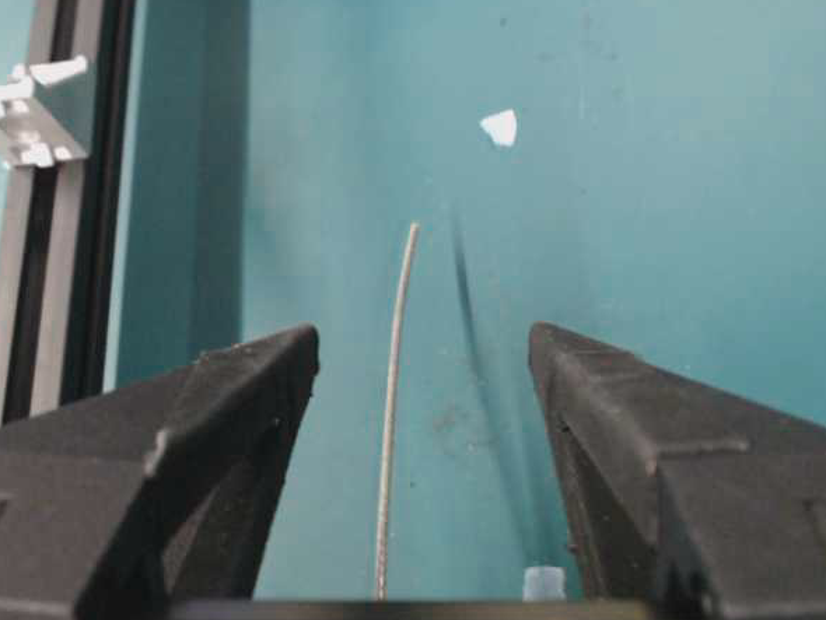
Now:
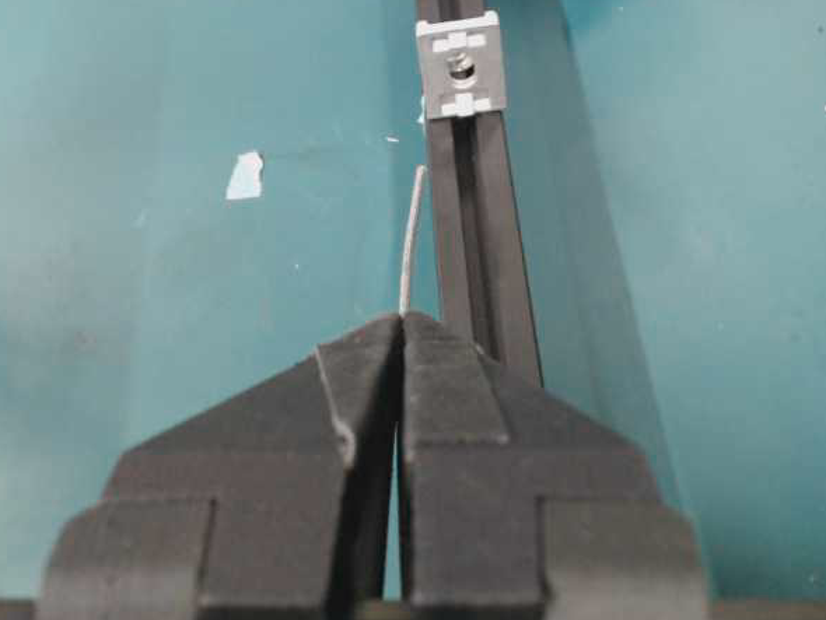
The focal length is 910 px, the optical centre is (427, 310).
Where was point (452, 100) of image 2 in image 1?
[29, 149]
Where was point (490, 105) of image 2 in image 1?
[70, 154]
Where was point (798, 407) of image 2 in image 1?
[367, 465]
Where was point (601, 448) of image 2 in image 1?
on the gripper
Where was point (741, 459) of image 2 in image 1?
[302, 517]
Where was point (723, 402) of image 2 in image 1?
[300, 456]
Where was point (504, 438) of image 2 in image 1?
on the gripper
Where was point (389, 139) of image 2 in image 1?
hidden
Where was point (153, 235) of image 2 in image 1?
out of view
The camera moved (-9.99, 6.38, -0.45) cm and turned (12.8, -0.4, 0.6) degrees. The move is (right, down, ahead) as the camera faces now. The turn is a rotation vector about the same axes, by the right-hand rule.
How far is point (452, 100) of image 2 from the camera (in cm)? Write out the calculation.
In image 1: (29, 149)
Lens distortion: small
Corrected for the turn = (29, 149) rotated by (-12.8, 0.4, -0.6) degrees = (41, 358)
Parallax in x = 41 − 452 = -411 px
Pixels from centre = 41 − 427 = -386 px
Depth = (focal length × move right − pixels from centre × move ahead) / parallax = (910 × (-9.99) − (-386) × (-0.45)) / (-411) = (-9090.9 − 173.7) / (-411) = -9264.6 / (-411) = 22.5 cm
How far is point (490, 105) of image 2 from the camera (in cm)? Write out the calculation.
In image 1: (70, 154)
Lens distortion: small
Corrected for the turn = (70, 154) rotated by (-12.8, 0.4, -0.6) degrees = (81, 363)
Parallax in x = 81 − 490 = -409 px
Pixels from centre = 81 − 427 = -346 px
Depth = (focal length × move right − pixels from centre × move ahead) / parallax = (910 × (-9.99) − (-346) × (-0.45)) / (-409) = (-9090.9 − 155.7) / (-409) = -9246.6 / (-409) = 22.6 cm
